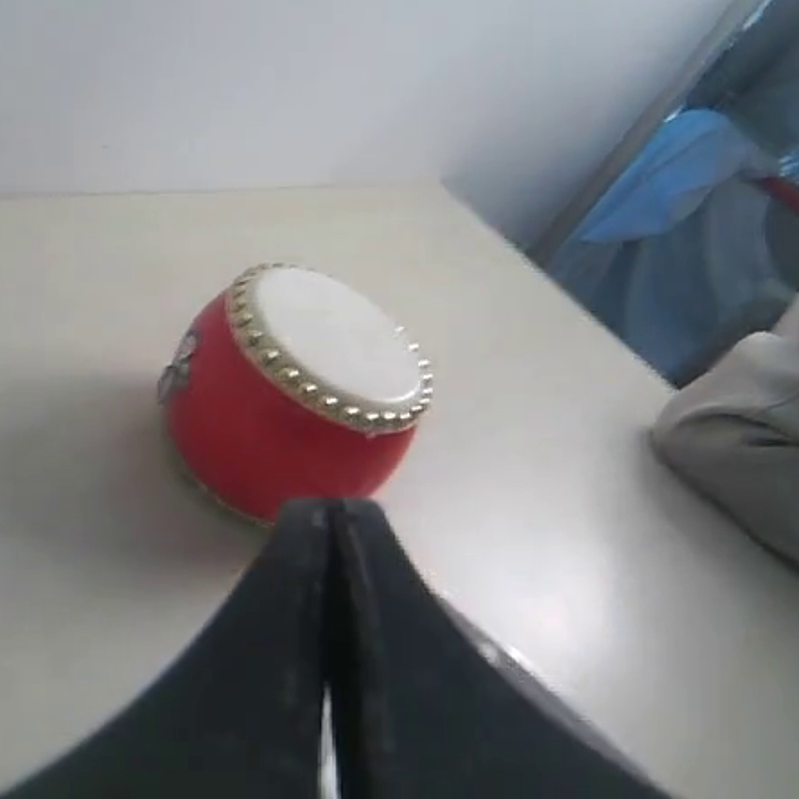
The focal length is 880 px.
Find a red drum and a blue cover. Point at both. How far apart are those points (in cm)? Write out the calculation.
Red drum: at (298, 404), depth ≈ 42.4 cm
Blue cover: at (710, 173), depth ≈ 199.0 cm
Offset in the image plane ≈ 94.8 cm
Depth offset = 199.0 − 42.4 = 156.6 cm
Total distance = √(offset in the image plane² + depth offset²) = √(94.8² + 156.6²) = 183.1 cm
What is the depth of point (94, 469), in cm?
45.6
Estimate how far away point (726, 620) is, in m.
0.66
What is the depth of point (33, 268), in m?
0.55
